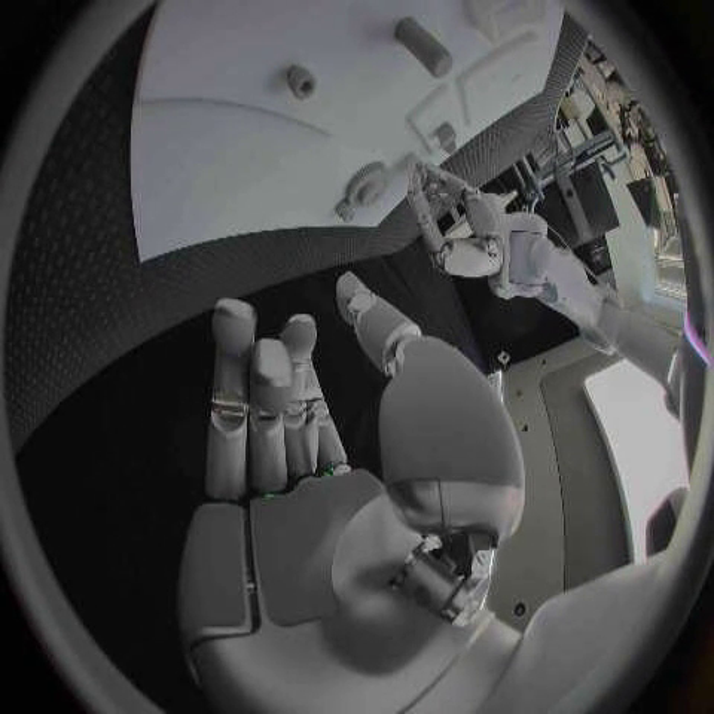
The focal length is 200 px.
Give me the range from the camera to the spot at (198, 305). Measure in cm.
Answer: Its depth is about 21.3 centimeters.
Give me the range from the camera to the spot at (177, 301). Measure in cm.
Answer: Its depth is about 17.5 centimeters.
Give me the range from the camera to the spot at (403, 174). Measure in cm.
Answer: Its depth is about 24.4 centimeters.
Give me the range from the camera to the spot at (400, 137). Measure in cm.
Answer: Its depth is about 16.6 centimeters.
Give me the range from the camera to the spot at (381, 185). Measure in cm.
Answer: Its depth is about 21.4 centimeters.
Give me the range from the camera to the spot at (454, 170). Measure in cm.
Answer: Its depth is about 30.9 centimeters.
